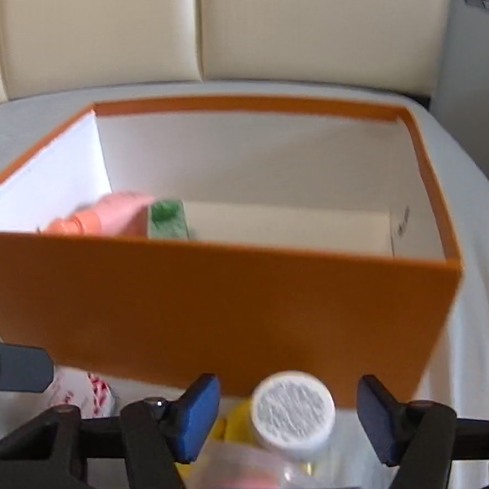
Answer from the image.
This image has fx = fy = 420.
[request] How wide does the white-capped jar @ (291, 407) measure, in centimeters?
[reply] 4.1 cm
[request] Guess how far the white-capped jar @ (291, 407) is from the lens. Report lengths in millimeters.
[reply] 186 mm
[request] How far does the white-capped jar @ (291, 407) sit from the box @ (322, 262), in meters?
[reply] 0.069 m
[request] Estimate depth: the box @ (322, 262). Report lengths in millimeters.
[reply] 167 mm
